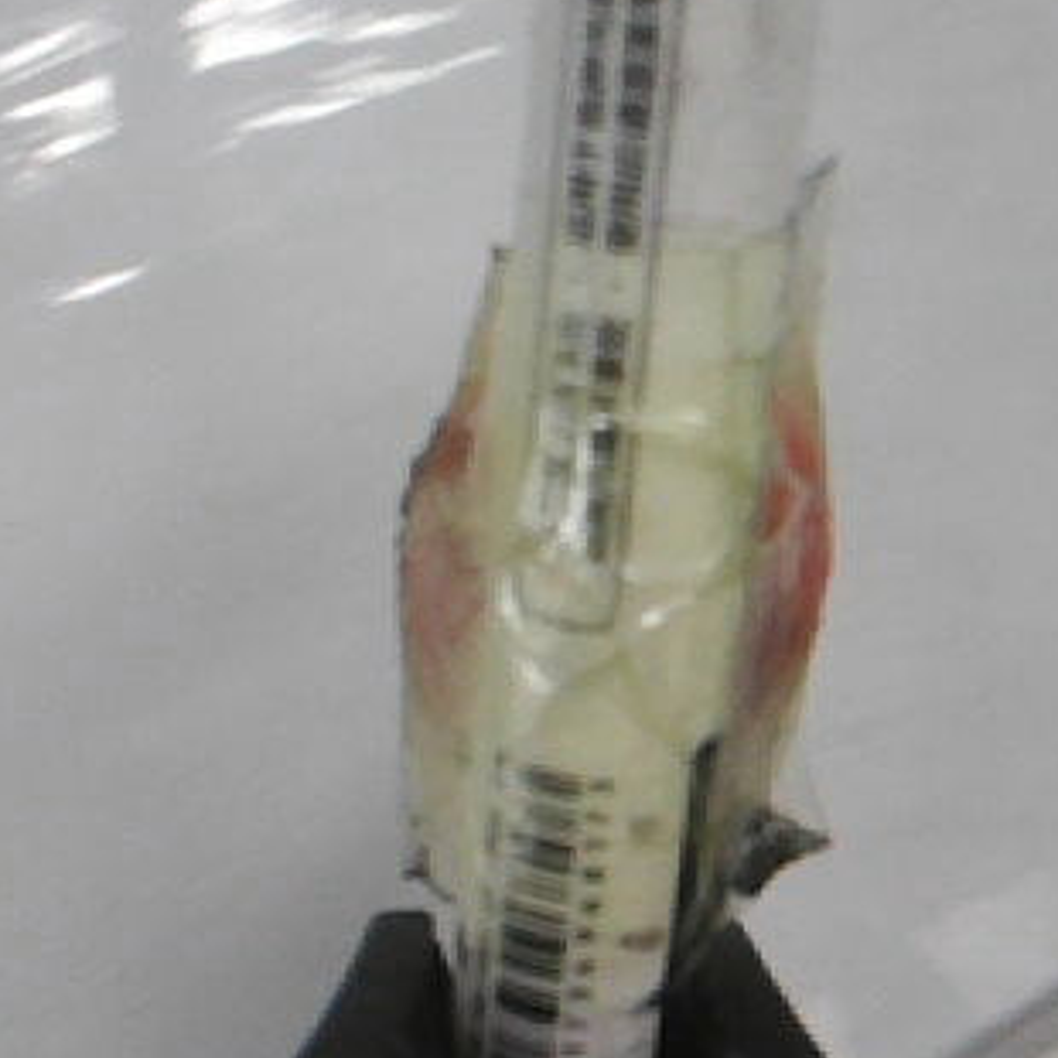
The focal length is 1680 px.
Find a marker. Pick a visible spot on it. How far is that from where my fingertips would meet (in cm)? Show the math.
Where the fingertips would meet: at (556, 1041), depth: about 11.6 cm
Marker: at (616, 530), depth: about 8.9 cm
Ahead = object depth - fingertip depth = 8.9 - 11.6 = -2.7 cm
Right of the fingertips: about 0.3 cm
Down from the fingertips: about -3.5 cm
Distance = sqrt(ahead^2 + right^2 + down^2) = sqrt((-2.7)^2 + 0.3^2 + (-3.5)^2) = 4.4 cm
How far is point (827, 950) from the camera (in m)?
0.224
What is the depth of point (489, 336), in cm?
9.9
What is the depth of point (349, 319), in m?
0.185
